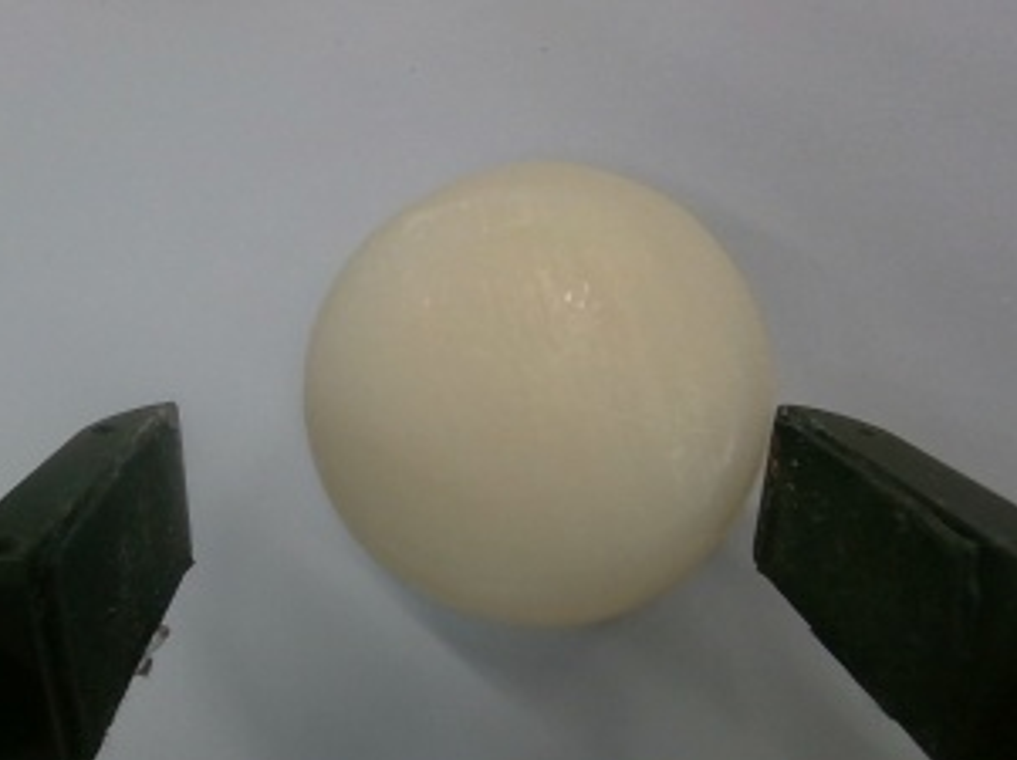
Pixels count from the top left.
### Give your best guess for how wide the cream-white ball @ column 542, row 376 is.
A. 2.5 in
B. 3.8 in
A. 2.5 in

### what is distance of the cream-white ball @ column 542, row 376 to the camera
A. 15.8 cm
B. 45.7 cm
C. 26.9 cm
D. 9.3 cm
D. 9.3 cm

